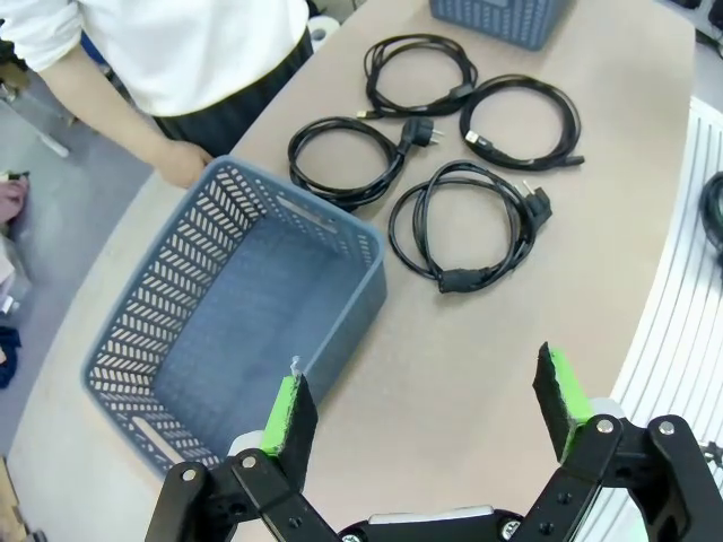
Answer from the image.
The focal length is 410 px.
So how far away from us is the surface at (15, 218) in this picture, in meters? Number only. 2.037
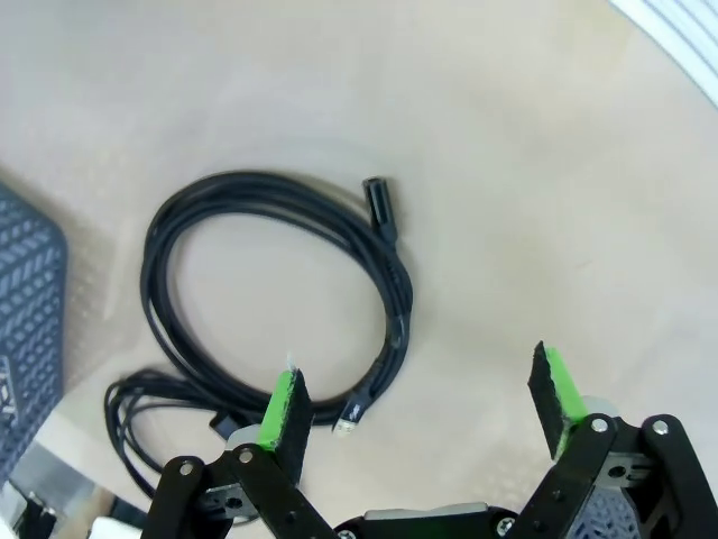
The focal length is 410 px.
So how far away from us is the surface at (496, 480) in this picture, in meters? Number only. 0.285
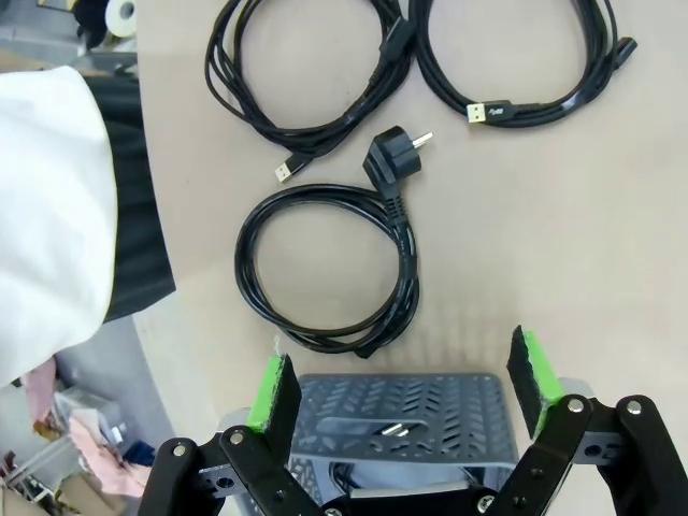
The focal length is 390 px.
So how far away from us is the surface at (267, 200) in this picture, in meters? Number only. 0.320
